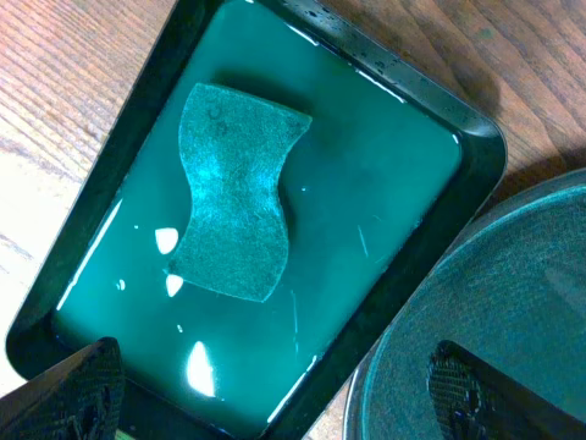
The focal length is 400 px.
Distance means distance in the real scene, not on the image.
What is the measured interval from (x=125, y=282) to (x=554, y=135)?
28.9 cm

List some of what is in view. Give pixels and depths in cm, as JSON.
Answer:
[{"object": "sponge", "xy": [231, 194], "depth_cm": 22.3}]

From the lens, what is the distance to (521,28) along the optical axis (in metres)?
0.233

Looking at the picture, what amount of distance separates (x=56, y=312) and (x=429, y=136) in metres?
0.271

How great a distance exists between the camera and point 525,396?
0.069m

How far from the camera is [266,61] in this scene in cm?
23.1

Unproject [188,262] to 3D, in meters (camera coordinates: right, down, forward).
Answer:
(-0.062, 0.025, 0.231)

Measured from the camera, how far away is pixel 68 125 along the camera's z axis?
0.789ft

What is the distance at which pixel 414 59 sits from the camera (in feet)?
0.773

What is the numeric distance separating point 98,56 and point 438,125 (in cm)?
20.8

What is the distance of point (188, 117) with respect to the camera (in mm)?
211

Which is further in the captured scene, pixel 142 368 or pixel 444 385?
pixel 142 368

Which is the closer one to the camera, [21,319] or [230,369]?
[21,319]

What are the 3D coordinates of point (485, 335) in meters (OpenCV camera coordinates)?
(0.130, 0.078, 0.273)

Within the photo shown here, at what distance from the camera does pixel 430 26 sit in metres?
0.232

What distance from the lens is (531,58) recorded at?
23.7cm

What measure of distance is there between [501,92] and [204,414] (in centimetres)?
29.2
